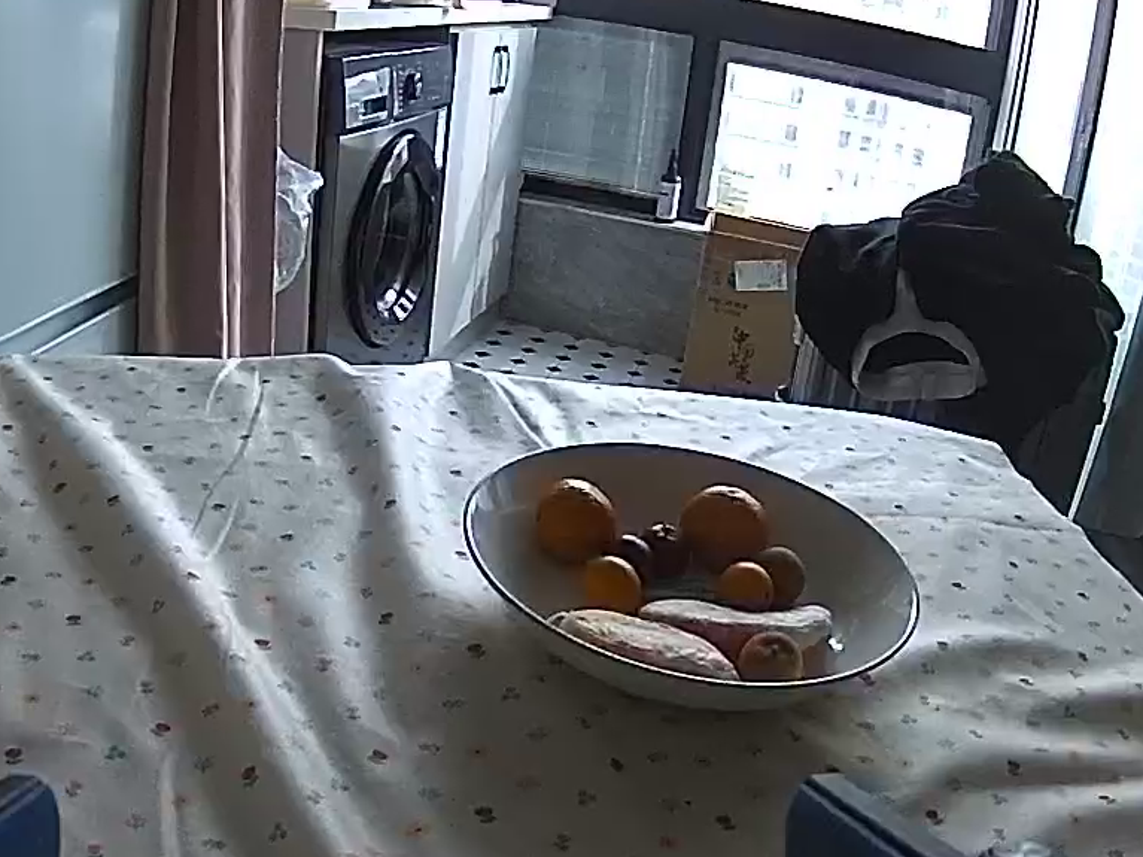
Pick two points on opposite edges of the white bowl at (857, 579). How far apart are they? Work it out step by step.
Actual span ≈ 20.5 cm
Edge pixels: (465, 530), (914, 627)
Apparent span = √((914 − 465)² + (627 − 530)²) = 459 px
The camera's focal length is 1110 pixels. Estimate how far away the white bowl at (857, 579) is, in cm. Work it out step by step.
Depth = focal length × actual span ÷ apparent span = 1110 × 20.5 ÷ 459 = 49.6 cm
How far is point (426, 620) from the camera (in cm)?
47.5
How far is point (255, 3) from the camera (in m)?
1.367
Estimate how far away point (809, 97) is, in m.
2.806
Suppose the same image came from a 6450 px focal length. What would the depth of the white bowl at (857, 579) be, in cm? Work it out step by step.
Depth = focal length × actual span ÷ apparent span = 6450 × 20.5 ÷ 459 = 288.1 cm
